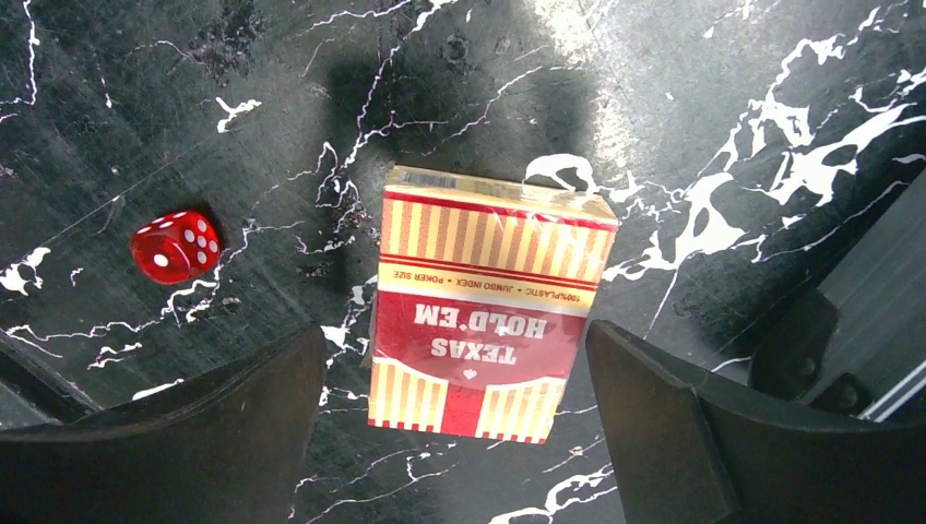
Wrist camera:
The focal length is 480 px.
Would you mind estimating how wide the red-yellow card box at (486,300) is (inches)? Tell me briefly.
2.5 inches
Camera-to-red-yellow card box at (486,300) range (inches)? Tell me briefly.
5.6 inches or so.
